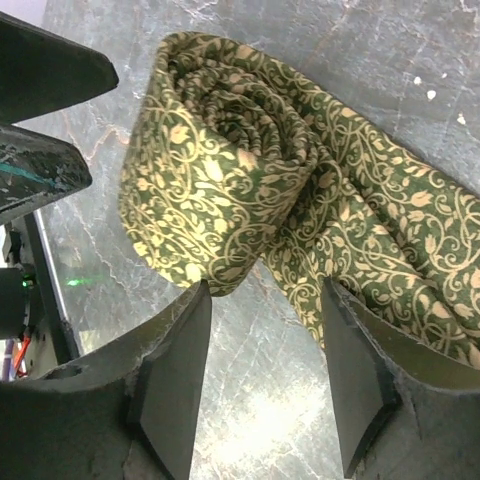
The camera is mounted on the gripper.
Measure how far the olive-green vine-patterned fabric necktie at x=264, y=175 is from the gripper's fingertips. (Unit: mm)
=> 43
